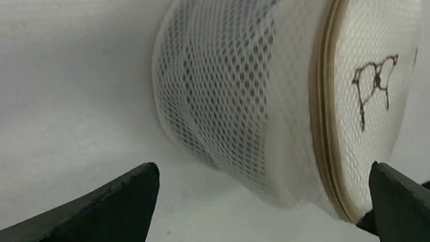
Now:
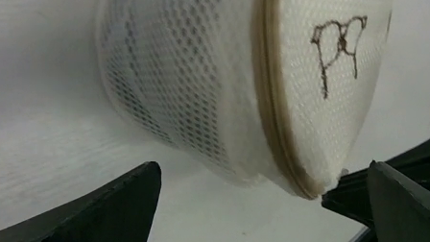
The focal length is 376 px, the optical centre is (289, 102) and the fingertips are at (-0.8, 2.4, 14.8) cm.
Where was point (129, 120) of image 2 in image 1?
[177, 144]
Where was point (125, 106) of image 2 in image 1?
[175, 132]
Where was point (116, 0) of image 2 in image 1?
[172, 39]
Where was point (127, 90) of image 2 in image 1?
[179, 119]
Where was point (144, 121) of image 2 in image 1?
[192, 146]
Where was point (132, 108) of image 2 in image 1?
[182, 134]
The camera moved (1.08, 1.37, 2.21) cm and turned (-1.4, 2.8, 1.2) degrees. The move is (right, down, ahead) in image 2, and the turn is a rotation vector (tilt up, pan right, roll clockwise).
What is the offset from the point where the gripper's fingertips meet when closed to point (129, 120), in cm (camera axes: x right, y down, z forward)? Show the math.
In image 1: (177, 144)
Lens distortion: small
Without the rotation = (177, 144) rotated by (1.4, -2.8, -1.2) degrees = (158, 138)
Shift in x = 158 - 129 = 29 px
Pixels from centre = 158 - 289 = -131 px
Depth = (focal length * move right - pixels from centre * move ahead) / shift = (376 * 1.08 - (-131) * 2.21) / 29 = (406.08 - (-289.51)) / 29 = 695.59 / 29 = 24.0 cm
Right of the camera = (x - centre x) * depth / focal length = (129 - 289) * 24.0 / 376 = -10.2 cm
Down from the camera = (y - centre y) * depth / focal length = (120 - 102) * 24.0 / 376 = 1.1 cm
From the fingertips = (right, down, depth) - fingertips = (-10.2, 1.1, 24.0) - (-0.8, 2.4, 14.8) = (-9.4, -1.3, 9.2) cm
Between the fingers? no
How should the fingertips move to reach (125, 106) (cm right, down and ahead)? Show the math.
In image 1: (175, 132)
Lens distortion: small
Without the rotation = (175, 132) rotated by (1.4, -2.8, -1.2) degrees = (155, 126)
Shift in x = 155 - 125 = 30 px
Pixels from centre = 155 - 289 = -134 px
Depth = (focal length * move right - pixels from centre * move ahead) / shift = (376 * 1.08 - (-134) * 2.21) / 30 = (406.08 - (-296.14)) / 30 = 702.22 / 30 = 23.4 cm
Right of the camera = (x - centre x) * depth / focal length = (125 - 289) * 23.4 / 376 = -10.2 cm
Down from the camera = (y - centre y) * depth / focal length = (106 - 102) * 23.4 / 376 = 0.2 cm
From the fingertips = (right, down, depth) - fingertips = (-10.2, 0.2, 23.4) - (-0.8, 2.4, 14.8) = (-9.4, -2.2, 8.6) cm
Between the fingers? no
